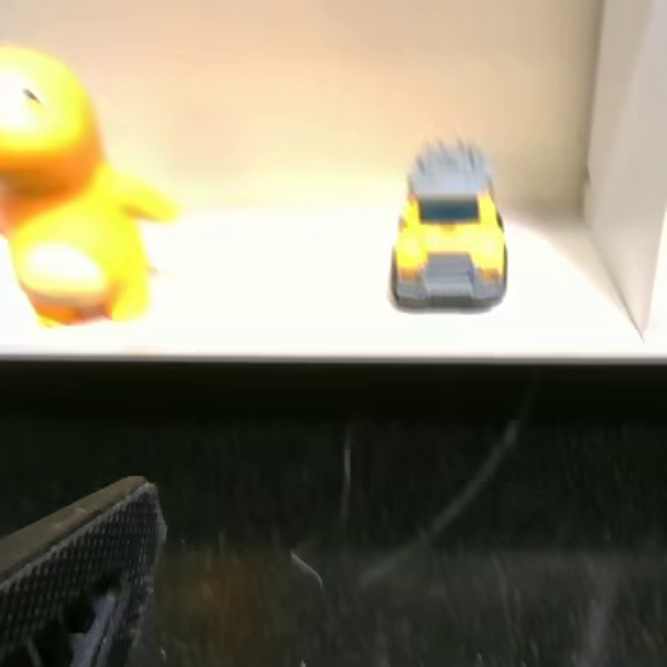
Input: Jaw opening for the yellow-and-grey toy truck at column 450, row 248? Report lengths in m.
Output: Around 0.056 m.
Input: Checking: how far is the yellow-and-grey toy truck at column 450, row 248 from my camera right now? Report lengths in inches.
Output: Around 12.3 in.
